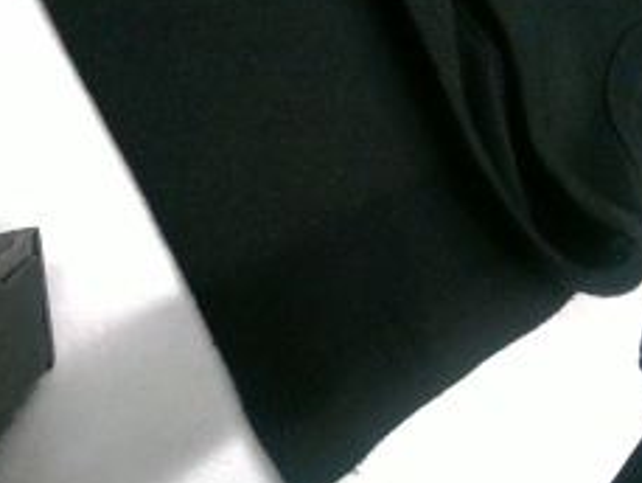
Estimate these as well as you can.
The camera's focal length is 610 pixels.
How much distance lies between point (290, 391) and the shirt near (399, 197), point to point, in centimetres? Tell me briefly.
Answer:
The distance of point (290, 391) from the shirt near (399, 197) is about 5.1 cm.
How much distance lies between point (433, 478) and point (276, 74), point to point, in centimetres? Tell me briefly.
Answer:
The distance of point (433, 478) from point (276, 74) is about 9.3 cm.
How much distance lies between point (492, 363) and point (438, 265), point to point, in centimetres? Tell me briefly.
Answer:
The distance of point (492, 363) from point (438, 265) is about 2.9 cm.
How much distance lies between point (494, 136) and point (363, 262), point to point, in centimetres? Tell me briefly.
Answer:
The distance of point (494, 136) from point (363, 262) is about 5.3 cm.
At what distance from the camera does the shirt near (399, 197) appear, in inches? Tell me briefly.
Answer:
The camera is separated from the shirt near (399, 197) by 5.5 in.
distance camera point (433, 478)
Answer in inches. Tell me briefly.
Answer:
From where the picture was taken, point (433, 478) is about 5.3 in away.
